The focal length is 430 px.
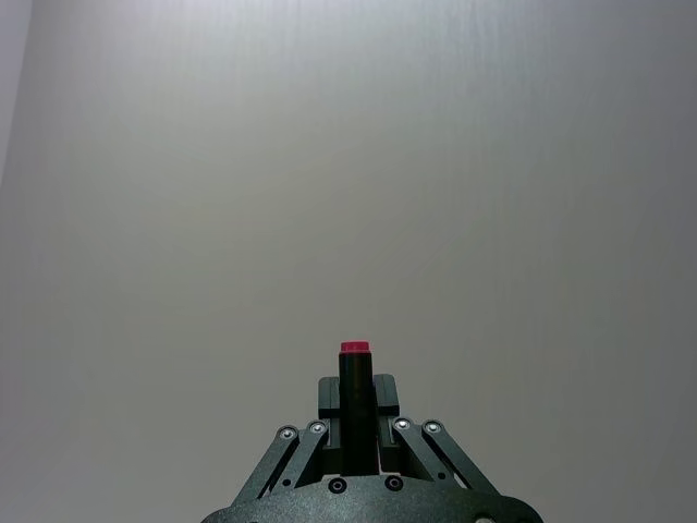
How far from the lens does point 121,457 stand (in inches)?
19.36

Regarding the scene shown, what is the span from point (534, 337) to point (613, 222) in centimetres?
10.5

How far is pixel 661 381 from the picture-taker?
0.963ft

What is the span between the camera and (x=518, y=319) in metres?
0.339

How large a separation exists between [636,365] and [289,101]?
1.336 ft

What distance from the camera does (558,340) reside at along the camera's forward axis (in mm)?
325

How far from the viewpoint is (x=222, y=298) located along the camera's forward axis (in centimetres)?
46.8

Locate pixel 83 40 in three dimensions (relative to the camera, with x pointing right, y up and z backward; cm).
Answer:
(-41.3, 34.8, -66.8)

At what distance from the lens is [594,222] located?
0.328 metres

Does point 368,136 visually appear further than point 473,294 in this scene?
Yes

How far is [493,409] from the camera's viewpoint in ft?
1.105

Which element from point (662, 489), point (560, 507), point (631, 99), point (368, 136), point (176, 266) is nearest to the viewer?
point (662, 489)

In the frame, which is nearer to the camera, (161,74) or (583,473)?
(583,473)

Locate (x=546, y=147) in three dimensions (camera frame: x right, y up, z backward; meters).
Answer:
(0.165, 0.094, -0.352)

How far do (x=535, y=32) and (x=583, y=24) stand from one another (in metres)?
0.037

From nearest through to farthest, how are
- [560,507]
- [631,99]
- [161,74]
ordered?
[560,507] → [631,99] → [161,74]

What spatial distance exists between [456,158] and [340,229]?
0.127 meters

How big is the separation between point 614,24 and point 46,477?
0.783m

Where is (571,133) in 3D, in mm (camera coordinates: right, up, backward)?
(182, 104, -345)

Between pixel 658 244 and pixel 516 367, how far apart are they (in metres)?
0.135

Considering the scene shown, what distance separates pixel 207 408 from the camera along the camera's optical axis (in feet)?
1.486

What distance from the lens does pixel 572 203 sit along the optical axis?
0.336 meters

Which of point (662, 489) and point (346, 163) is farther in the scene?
point (346, 163)
